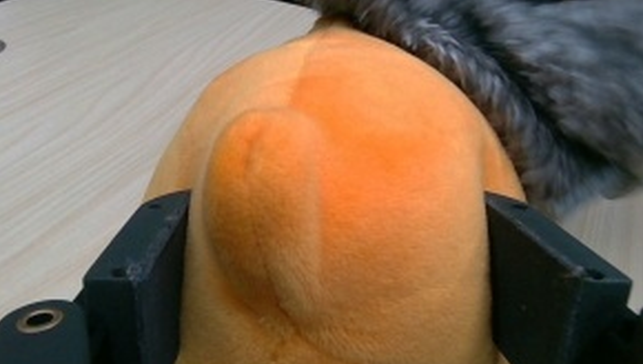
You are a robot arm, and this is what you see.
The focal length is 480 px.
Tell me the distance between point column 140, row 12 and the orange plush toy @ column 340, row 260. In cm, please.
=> About 46.6 centimetres apart.
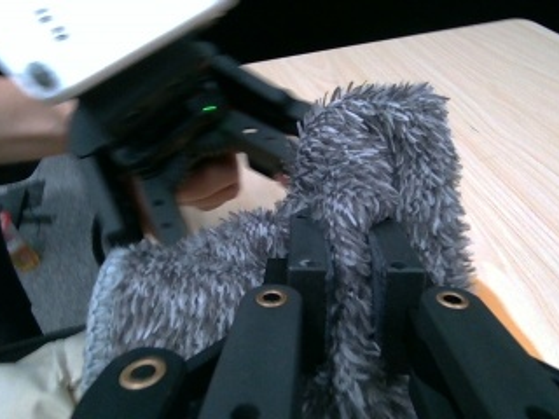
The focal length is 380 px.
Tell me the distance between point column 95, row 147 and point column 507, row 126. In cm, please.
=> About 37.8 centimetres apart.
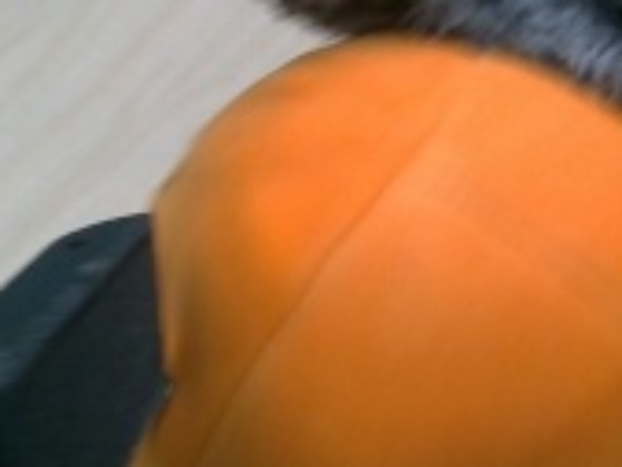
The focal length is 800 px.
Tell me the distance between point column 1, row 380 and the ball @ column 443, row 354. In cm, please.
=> About 4.2 centimetres apart.
